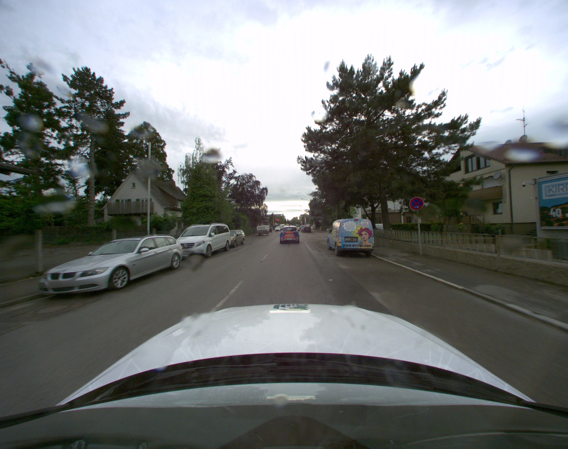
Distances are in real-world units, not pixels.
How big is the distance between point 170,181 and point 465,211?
43037mm

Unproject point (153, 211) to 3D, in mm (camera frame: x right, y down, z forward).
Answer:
(-17670, -1528, 28021)

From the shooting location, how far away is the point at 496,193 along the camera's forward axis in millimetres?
20670

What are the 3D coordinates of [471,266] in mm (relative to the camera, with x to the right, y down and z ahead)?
(5847, 1359, 6755)

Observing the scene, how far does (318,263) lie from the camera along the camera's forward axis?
26.9ft

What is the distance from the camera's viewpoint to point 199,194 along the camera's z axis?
21462 millimetres

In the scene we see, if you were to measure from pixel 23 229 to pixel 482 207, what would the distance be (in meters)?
49.7

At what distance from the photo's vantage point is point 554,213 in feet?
45.0

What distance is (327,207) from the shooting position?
47.4 metres

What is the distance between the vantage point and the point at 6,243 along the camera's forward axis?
22834mm

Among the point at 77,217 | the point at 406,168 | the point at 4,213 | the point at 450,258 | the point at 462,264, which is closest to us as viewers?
the point at 462,264

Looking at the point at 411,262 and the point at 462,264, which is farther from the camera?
the point at 411,262

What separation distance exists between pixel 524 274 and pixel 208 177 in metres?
23.5

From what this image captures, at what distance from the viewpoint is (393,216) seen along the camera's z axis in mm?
40738

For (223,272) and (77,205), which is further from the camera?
(77,205)

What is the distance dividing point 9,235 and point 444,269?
38917mm

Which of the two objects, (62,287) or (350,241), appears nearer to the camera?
(62,287)

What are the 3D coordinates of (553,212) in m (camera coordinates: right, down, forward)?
(17.16, -0.67, 13.73)

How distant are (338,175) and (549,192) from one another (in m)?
14.2

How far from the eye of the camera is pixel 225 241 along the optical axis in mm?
14571

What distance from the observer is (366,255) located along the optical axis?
1019 cm

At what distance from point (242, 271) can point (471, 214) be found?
86.0 feet

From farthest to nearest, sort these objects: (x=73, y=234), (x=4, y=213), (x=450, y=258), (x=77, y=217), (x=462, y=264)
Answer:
(x=77, y=217)
(x=4, y=213)
(x=73, y=234)
(x=450, y=258)
(x=462, y=264)
